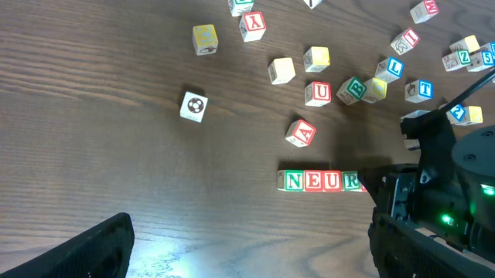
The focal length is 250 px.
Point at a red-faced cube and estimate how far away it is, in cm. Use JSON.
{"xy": [319, 89], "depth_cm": 38.9}
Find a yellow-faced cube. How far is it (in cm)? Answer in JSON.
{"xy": [281, 69], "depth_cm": 37.8}
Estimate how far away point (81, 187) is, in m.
0.319
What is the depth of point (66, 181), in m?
0.315
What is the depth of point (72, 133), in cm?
32.5
